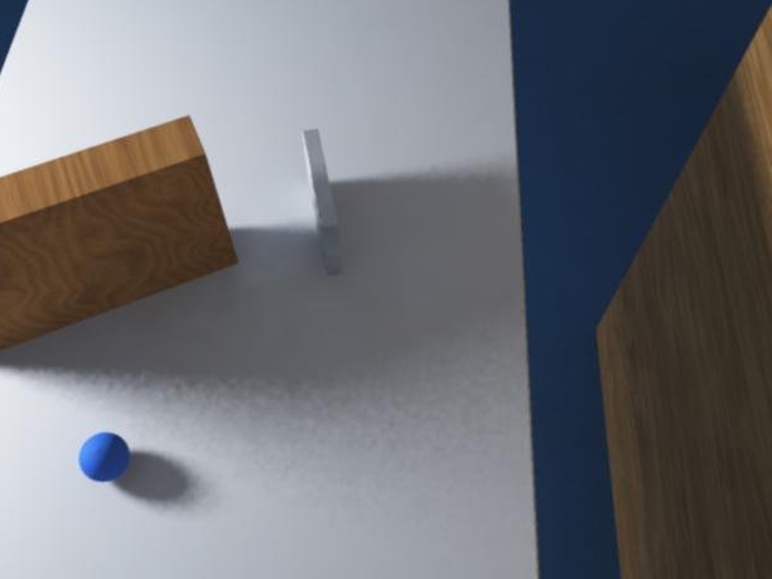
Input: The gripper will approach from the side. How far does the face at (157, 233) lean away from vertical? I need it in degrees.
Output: 0 deg
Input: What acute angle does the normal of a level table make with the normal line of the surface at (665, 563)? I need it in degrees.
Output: 90 deg
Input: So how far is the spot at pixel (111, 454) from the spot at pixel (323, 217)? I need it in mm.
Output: 259 mm
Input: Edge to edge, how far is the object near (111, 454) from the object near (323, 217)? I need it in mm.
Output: 231 mm
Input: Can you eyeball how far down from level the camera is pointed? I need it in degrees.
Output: 61 deg
